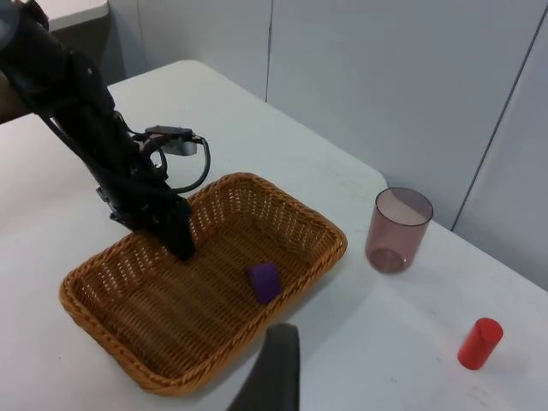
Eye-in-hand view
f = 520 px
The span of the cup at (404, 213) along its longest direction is 0.112 meters.
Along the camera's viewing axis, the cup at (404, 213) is 0.659 meters out.
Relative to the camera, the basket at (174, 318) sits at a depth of 0.599 meters.
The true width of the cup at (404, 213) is 0.065 meters.
